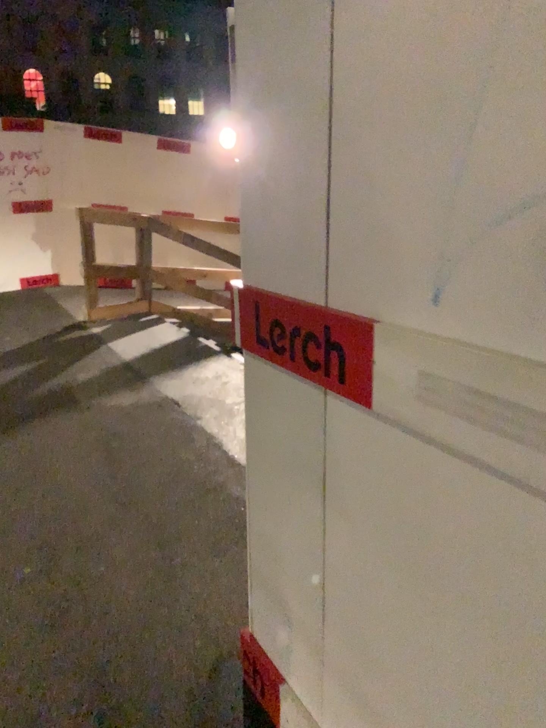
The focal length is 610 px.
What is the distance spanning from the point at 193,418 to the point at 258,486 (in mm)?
2124

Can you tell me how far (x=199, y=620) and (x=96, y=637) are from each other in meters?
0.32

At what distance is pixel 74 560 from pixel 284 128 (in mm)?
1808

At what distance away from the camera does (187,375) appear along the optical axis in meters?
4.30

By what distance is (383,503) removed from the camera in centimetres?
102

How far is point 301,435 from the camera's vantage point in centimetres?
126

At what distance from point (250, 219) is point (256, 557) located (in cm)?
87

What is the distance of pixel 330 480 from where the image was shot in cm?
118

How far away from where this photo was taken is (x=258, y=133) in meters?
1.24

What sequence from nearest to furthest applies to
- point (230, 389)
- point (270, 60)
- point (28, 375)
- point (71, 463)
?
point (270, 60) < point (71, 463) < point (230, 389) < point (28, 375)

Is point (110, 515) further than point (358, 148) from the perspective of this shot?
Yes

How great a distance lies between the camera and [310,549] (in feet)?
4.26

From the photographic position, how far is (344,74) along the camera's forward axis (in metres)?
0.96

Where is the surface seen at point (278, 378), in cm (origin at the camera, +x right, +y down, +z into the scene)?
(1, 5, 130)

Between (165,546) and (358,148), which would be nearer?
(358,148)

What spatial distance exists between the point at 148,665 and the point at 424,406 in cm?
142

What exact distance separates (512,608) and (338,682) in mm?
589

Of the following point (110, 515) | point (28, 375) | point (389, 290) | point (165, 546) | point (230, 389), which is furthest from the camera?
point (28, 375)

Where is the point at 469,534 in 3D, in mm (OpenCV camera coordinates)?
(277, 251, 855)

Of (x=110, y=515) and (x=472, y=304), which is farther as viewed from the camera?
(x=110, y=515)

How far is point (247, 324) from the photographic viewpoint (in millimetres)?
1367

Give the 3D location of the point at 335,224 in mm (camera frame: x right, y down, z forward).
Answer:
(109, -225, 1045)

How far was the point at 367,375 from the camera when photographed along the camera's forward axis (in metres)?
1.03
